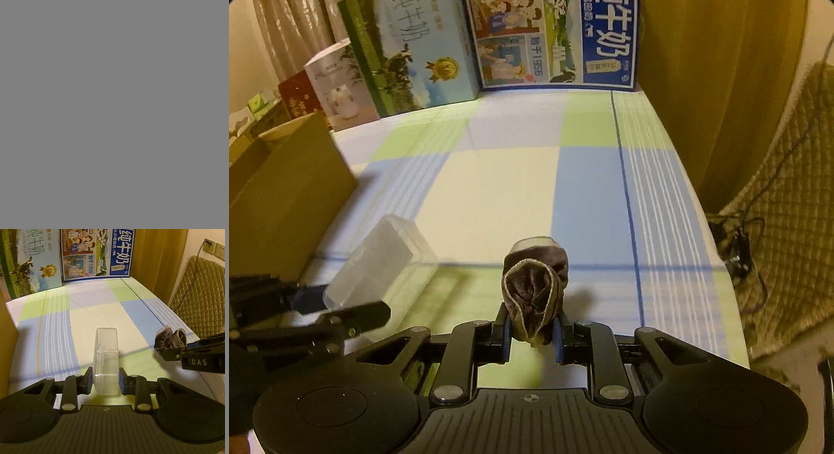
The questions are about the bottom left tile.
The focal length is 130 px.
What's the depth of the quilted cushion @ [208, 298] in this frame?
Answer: 53 cm
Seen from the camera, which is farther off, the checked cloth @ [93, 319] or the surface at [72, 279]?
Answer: The surface at [72, 279]
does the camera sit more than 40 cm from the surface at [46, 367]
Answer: No
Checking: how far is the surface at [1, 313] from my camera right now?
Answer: 17 cm
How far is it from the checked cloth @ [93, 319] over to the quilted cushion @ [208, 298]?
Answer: 64 cm
